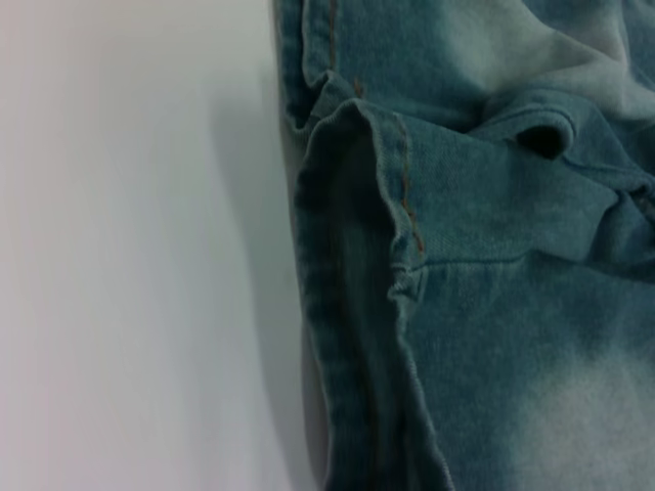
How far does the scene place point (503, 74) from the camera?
0.305m

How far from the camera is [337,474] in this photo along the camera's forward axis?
0.605 ft

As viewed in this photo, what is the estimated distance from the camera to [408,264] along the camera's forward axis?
19.2 centimetres

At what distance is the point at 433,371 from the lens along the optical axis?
21.2 cm

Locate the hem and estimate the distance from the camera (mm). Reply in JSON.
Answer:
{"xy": [357, 257], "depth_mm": 206}

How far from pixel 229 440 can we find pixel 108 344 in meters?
0.043

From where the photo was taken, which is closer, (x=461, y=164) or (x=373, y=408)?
(x=373, y=408)

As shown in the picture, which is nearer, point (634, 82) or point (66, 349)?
point (66, 349)

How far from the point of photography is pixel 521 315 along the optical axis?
0.852ft

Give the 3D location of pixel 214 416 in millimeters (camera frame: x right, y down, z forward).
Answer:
(-29, 46, 172)

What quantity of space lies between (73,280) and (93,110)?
1.89 inches

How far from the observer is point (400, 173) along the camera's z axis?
0.195 m

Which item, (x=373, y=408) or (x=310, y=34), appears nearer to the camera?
(x=373, y=408)

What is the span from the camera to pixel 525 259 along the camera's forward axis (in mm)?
242

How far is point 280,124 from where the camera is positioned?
213mm

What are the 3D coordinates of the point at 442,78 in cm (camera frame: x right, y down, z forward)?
(5.3, -7.5, 27.5)

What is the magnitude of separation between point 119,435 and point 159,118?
8.9cm

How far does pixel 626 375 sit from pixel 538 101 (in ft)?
0.458
